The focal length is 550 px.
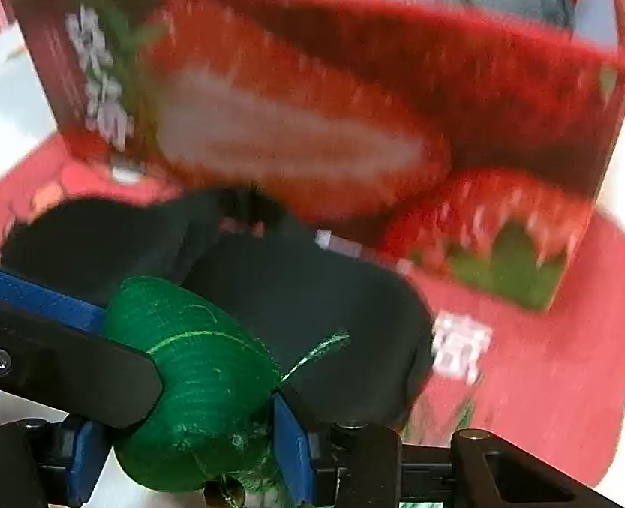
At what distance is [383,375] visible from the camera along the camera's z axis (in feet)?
0.687

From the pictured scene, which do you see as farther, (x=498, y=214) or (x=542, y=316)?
(x=542, y=316)

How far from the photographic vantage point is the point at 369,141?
228 mm

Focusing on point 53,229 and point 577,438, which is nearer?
point 577,438

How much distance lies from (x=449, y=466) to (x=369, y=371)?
121mm

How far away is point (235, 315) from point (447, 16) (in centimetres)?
13.8

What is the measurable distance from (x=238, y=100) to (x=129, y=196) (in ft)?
0.356

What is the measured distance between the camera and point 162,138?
289mm

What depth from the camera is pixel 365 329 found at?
218mm

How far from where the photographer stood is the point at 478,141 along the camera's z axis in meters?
0.202

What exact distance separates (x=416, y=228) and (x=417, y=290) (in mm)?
29

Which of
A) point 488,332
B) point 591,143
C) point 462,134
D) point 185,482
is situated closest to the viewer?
point 185,482

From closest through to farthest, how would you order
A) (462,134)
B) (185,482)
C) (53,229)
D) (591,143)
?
(185,482) < (591,143) < (462,134) < (53,229)

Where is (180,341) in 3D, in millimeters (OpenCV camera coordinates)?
(-30, 20, 127)

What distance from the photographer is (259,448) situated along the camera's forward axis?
0.127m

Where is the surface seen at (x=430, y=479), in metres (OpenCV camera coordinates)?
(0.021, 0.036, 0.086)

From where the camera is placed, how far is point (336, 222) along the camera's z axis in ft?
0.892

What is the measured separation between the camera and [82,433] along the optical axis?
10.5 centimetres

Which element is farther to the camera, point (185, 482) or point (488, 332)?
point (488, 332)

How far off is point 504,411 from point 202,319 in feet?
0.467

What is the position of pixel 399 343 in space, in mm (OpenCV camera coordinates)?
(35, 34, 217)

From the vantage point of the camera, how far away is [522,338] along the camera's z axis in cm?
23.9

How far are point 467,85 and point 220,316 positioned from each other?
119 millimetres
